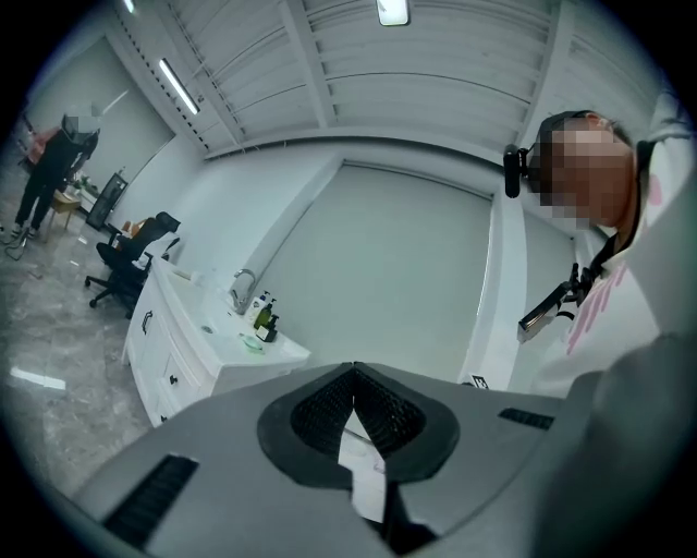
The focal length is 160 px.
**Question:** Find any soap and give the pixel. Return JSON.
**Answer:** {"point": [252, 341]}

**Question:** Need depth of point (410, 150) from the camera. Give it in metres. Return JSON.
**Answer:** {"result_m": 1.28}

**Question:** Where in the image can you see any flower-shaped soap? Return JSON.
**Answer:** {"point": null}

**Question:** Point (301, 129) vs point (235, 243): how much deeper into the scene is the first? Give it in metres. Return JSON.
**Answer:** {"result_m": 0.29}

